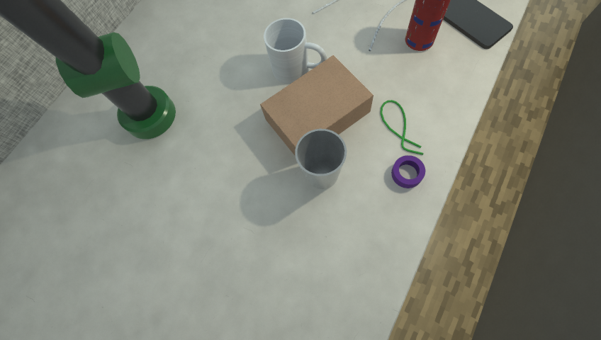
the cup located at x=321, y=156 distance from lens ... 56 centimeters
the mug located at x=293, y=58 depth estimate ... 57 centimeters
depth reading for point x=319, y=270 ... 52 centimeters
